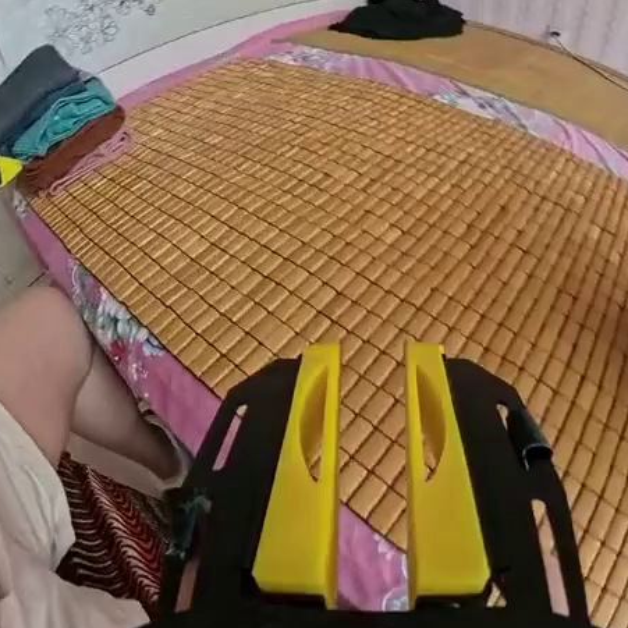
Estimate depth: point (535, 17). -> 1213 millimetres
Estimate depth: point (89, 294). -> 538 millimetres
Estimate depth: point (616, 575). -> 236 millimetres
Estimate depth: point (375, 485). -> 328 millimetres
Estimate depth: point (547, 87). -> 900 millimetres
Estimate depth: point (266, 229). -> 557 millimetres
How far off is point (616, 575) from point (347, 28)? -> 1648 millimetres
